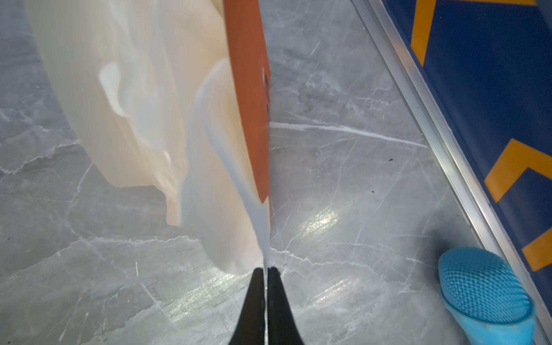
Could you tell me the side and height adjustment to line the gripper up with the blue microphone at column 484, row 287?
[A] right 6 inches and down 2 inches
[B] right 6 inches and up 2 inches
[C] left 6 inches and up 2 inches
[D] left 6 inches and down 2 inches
A
